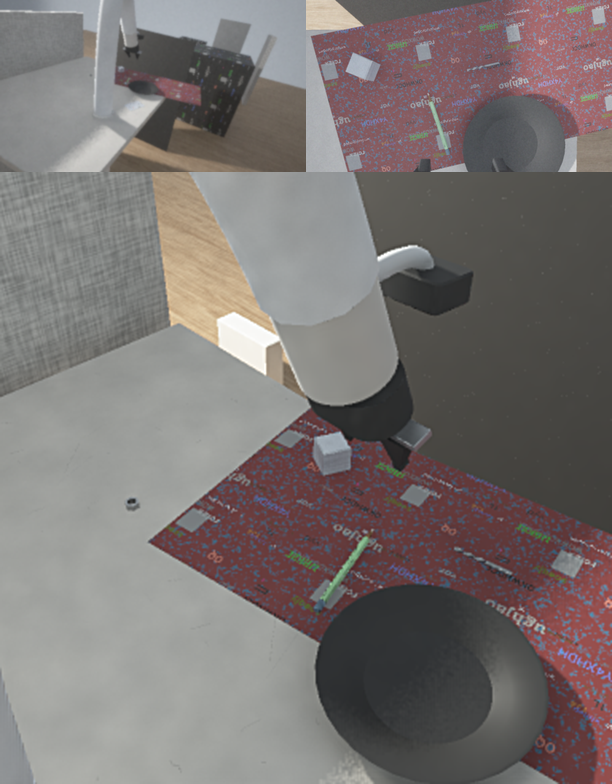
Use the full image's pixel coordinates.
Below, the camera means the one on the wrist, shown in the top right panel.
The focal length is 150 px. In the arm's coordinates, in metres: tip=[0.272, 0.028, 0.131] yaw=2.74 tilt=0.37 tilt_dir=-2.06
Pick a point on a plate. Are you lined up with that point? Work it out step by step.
Plate: at (515, 141)
Where the gripper would land: (449, 123)
Error right in the image ≈ 0.116 m
Error up in the image ≈ -0.035 m
Image right, in the arm's axes = (cos(yaw), sin(yaw)) = (cos(2.74), sin(2.74)) = (-0.920, 0.391)
Image up, in the arm's axes = (-sin(yaw), cos(yaw)) = (-0.391, -0.920)
Move = error right × image right + error up × image up = 0.116 × (-0.920, 0.391) + (-0.035) × (-0.391, -0.920) = (-0.093, 0.078) m
Goal = tip + move = (0.272, 0.028) + (-0.093, 0.078) = (0.179, 0.106) m
Length of the move = √((-0.093)² + 0.078²) = 0.121 m
Lined up (within 0.02 m)? 0.121 ≥ 0.02, so no
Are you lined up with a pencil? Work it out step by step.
Pencil: at (439, 125)
Where the gripper would land: (449, 123)
Error right in the image ≈ -0.019 m
Error up in the image ≈ -0.004 m
Image right, in the arm's axes = (cos(yaw), sin(yaw)) = (cos(2.74), sin(2.74)) = (-0.920, 0.391)
Image up, in the arm's axes = (-sin(yaw), cos(yaw)) = (-0.391, -0.920)
Move = error right × image right + error up × image up = -0.019 × (-0.920, 0.391) + (-0.004) × (-0.391, -0.920) = (0.019, -0.004) m
Goal = tip + move = (0.272, 0.028) + (0.019, -0.004) = (0.291, 0.024) m
Length of the move = √(0.019² + (-0.004)²) = 0.019 m
Lined up (within 0.02 m)? 0.019 < 0.02, so yes
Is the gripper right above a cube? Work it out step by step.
Cube: at (363, 67)
Where the gripper would land: (449, 123)
Error right in the image ≈ -0.129 m
Error up in the image ≈ 0.090 m
Image right, in the arm's axes = (cos(yaw), sin(yaw)) = (cos(2.74), sin(2.74)) = (-0.920, 0.391)
Image up, in the arm's axes = (-sin(yaw), cos(yaw)) = (-0.391, -0.920)
Move = error right × image right + error up × image up = -0.129 × (-0.920, 0.391) + 0.090 × (-0.391, -0.920) = (0.083, -0.133) m
Goal = tip + move = (0.272, 0.028) + (0.083, -0.133) = (0.355, -0.105) m
Length of the move = √(0.083² + (-0.133)²) = 0.157 m
Lined up (within 0.02 m)? 0.157 ≥ 0.02, so no
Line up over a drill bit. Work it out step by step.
Drill bit: at (484, 66)
Where the gripper would land: (449, 123)
Error right in the image ≈ 0.059 m
Error up in the image ≈ 0.098 m
Image right, in the arm's axes = (cos(yaw), sin(yaw)) = (cos(2.74), sin(2.74)) = (-0.920, 0.391)
Image up, in the arm's axes = (-sin(yaw), cos(yaw)) = (-0.391, -0.920)
Move = error right × image right + error up × image up = 0.059 × (-0.920, 0.391) + 0.098 × (-0.391, -0.920) = (-0.093, -0.067) m
Goal = tip + move = (0.272, 0.028) + (-0.093, -0.067) = (0.179, -0.039) m
Length of the move = √((-0.093)² + (-0.067)²) = 0.115 m
Lined up already (within 0.02 m)? 0.115 ≥ 0.02, so no
